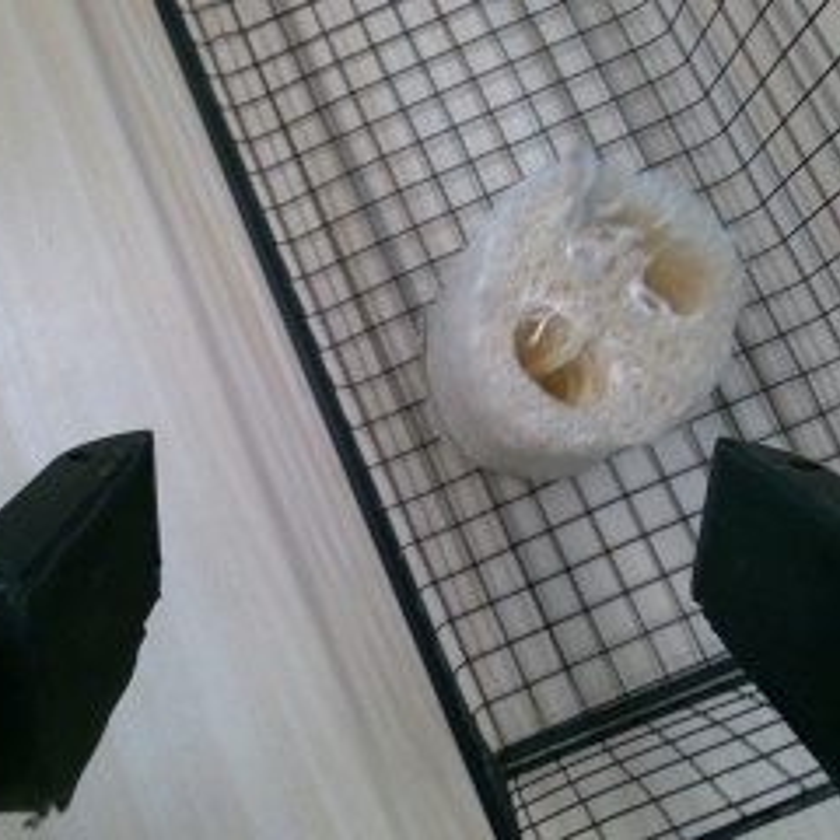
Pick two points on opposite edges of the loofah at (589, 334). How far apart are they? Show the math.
Physical size ≈ 5.8 cm
Opposite edges: (477, 236), (683, 416)
Apparent size = √((683 - 477)² + (416 - 236)²) = 274 px
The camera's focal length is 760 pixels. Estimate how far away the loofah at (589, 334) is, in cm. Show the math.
Depth = focal length · physical size / apparent size = 760 · 5.8 / 274 = 16.1 cm
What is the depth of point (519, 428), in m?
0.159
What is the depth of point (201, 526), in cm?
24.0
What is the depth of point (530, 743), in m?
0.223
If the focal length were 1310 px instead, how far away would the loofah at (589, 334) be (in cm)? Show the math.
Depth = focal length · physical size / apparent size = 1310 · 5.8 / 274 = 27.7 cm
